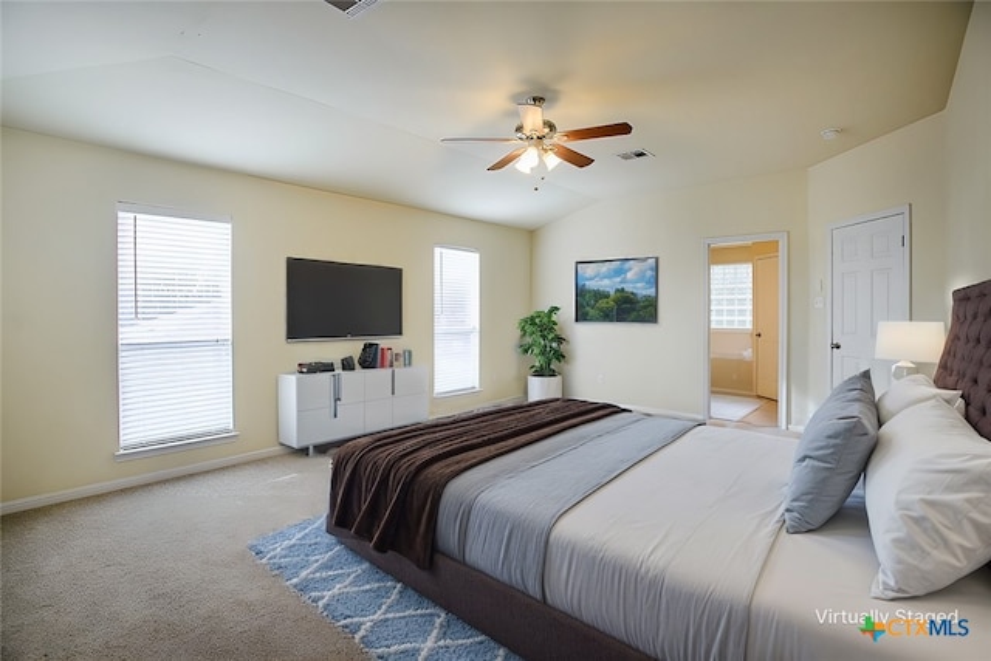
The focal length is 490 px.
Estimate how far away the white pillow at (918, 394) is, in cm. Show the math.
Edge pixels: (876, 403), (962, 393)
Real size: about 34.6 cm
Size in the image = sqrt((962 - 876)^2 + (403 - 393)^2) = 87 px
Depth = focal length * real size / size in the image = 490 * 34.6 / 87 = 194.9 cm
